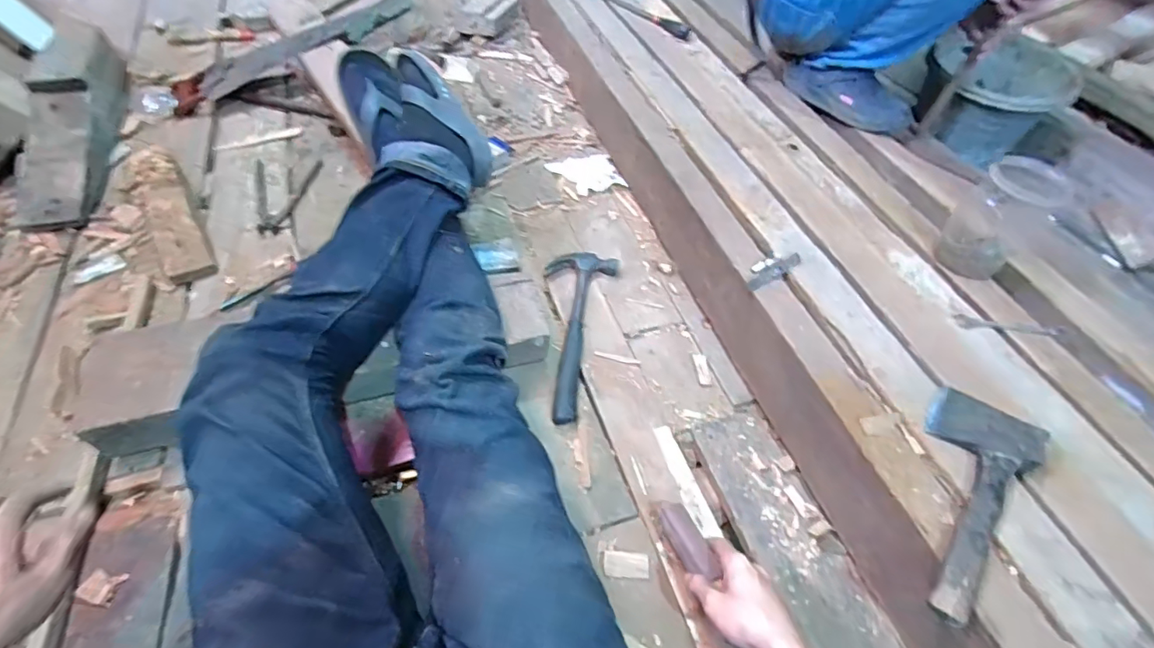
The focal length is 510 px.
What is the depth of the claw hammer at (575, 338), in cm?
82.1
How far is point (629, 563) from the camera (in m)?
0.611
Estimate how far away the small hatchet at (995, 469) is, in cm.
54.8
